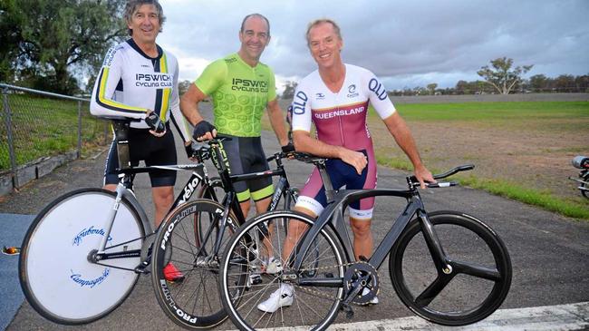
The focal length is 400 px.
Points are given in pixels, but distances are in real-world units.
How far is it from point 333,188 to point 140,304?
184 centimetres

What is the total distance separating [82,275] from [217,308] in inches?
41.1

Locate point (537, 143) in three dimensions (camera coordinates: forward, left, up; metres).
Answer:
(16.94, -10.19, 0.91)

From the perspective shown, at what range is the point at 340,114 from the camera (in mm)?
3379

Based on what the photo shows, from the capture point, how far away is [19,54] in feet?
113

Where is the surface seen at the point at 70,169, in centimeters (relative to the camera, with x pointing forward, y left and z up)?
(878, 487, -8)

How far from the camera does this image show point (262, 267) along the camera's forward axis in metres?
3.13

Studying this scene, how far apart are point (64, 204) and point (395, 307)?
2.68m

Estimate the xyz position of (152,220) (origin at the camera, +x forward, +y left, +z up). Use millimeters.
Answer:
(5539, 1943, -757)

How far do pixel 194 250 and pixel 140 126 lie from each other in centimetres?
115

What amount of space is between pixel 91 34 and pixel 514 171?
115 feet

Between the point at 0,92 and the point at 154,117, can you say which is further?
the point at 0,92

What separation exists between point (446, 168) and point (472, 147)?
5937mm

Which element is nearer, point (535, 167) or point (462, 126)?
point (535, 167)

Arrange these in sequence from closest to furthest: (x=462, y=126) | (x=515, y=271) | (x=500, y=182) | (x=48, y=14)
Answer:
(x=515, y=271) → (x=500, y=182) → (x=462, y=126) → (x=48, y=14)

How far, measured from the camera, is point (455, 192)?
7852mm

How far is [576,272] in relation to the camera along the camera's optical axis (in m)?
4.06

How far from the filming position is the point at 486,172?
34.0 ft

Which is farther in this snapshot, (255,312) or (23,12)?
(23,12)

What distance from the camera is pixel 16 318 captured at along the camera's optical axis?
2992 mm

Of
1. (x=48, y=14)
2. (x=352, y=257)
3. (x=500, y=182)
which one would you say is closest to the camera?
(x=352, y=257)

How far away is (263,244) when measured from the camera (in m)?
3.06

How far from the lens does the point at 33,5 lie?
106 ft
